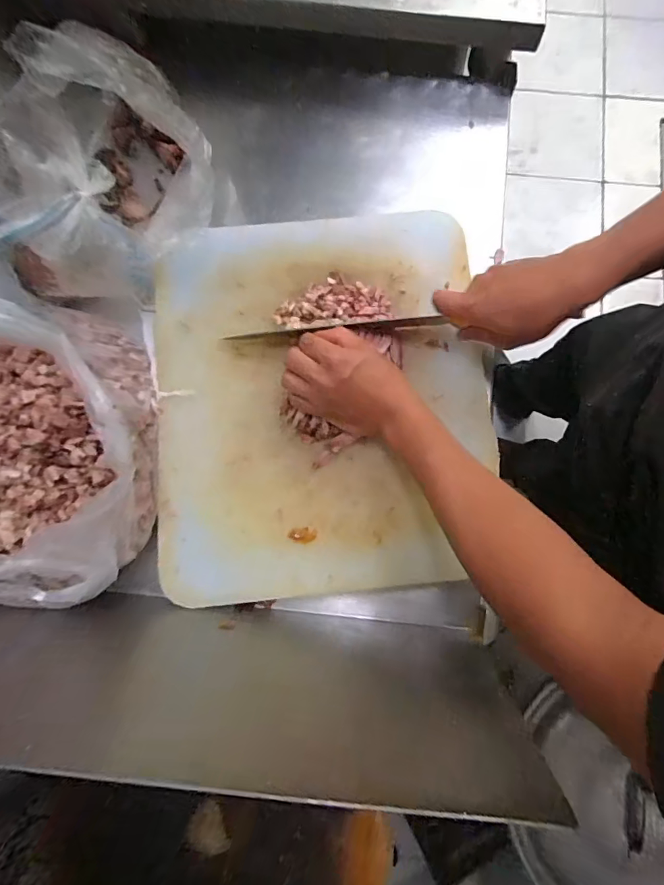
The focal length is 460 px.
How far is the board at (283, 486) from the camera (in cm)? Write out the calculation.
Edges: (325, 219), (325, 597)
True size ≈ 39.4 cm
Apparent size = 597 - 219 = 378 px
Depth = focal length · true size / apparent size = 460 · 39.4 / 378 = 47.9 cm
